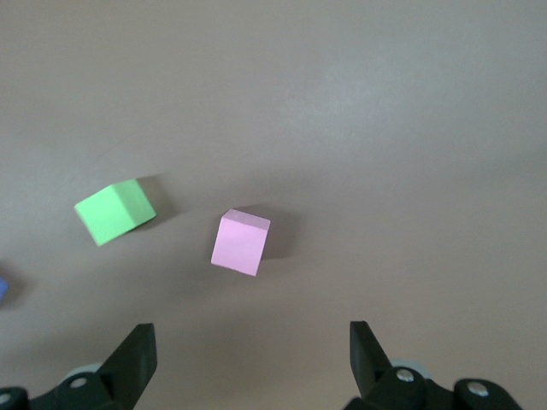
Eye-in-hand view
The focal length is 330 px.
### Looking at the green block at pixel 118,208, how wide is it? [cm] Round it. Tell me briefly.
About 6 cm across.

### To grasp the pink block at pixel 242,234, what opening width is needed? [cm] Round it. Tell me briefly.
Just about 6 cm.

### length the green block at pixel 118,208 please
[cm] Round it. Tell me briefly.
Around 8 cm long.

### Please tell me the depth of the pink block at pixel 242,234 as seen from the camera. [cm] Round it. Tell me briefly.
Around 41 cm.

